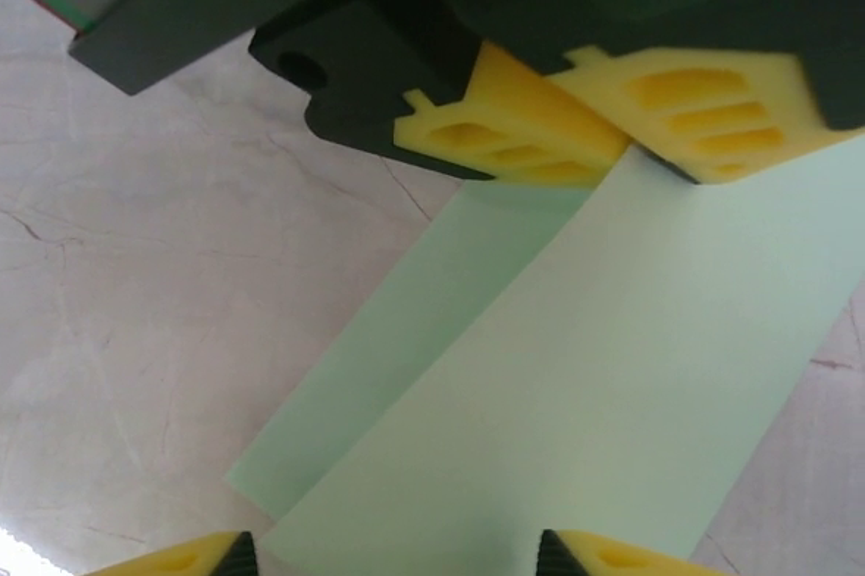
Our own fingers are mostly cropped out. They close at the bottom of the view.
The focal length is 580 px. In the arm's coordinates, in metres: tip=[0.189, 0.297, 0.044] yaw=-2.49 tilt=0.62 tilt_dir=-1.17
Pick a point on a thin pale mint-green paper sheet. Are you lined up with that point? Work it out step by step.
Thin pale mint-green paper sheet: at (611, 393)
Going straight down, the gripper lands at: (383, 543)
Gap right in the image ≈ 0.050 m
Gap up in the image ≈ 0.027 m
Image right, in the arm's axes = (cos(yaw), sin(yaw)) = (cos(-2.49), sin(-2.49)) = (-0.795, -0.606)
Image up, in the arm's axes = (-sin(yaw), cos(yaw)) = (0.606, -0.795)
Move = gap right × image right + gap up × image up = 0.050 × (-0.795, -0.606) + 0.027 × (0.606, -0.795) = (-0.023, -0.052) m
Target = tip + move = (0.189, 0.297) + (-0.023, -0.052) = (0.166, 0.245) m
Distance to move = √((-0.023)² + (-0.052)²) = 0.057 m
Lined up (within 0.02 m)? 0.057 ≥ 0.02, so no
